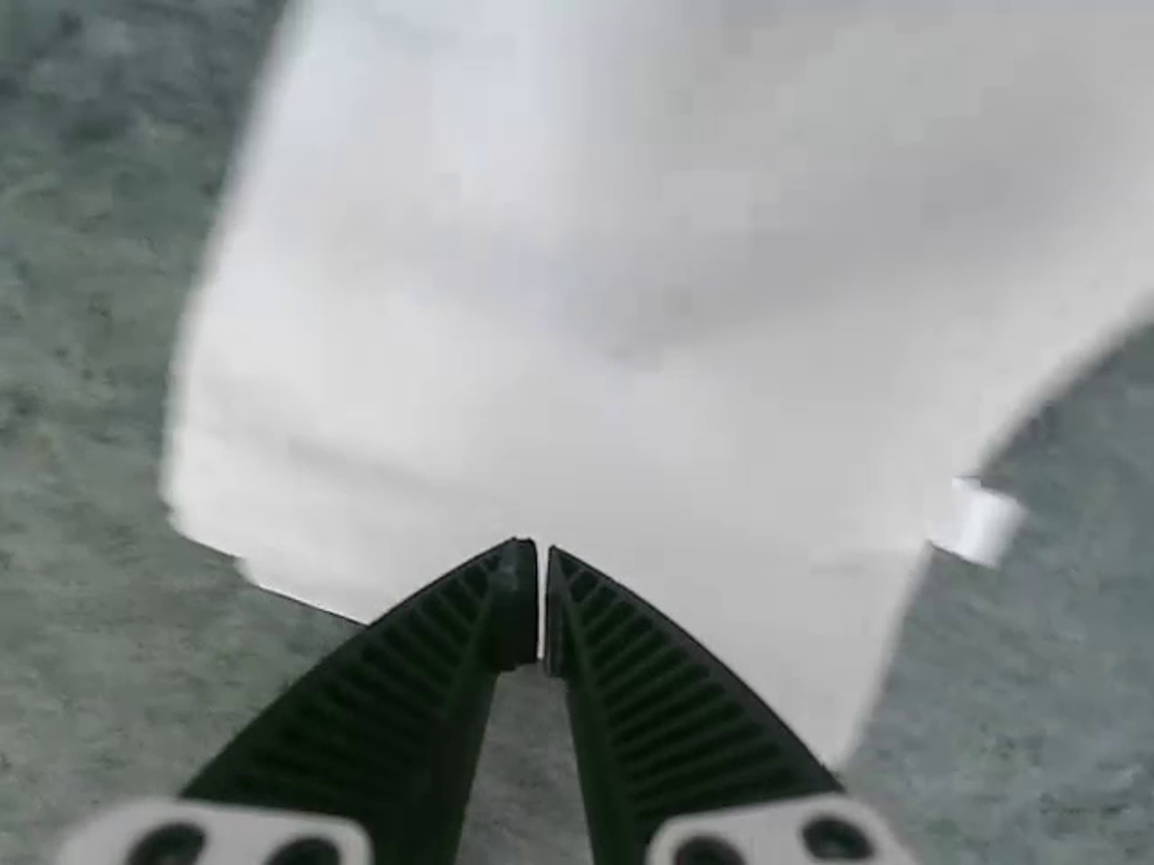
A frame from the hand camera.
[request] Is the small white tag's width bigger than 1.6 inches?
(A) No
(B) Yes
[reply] A
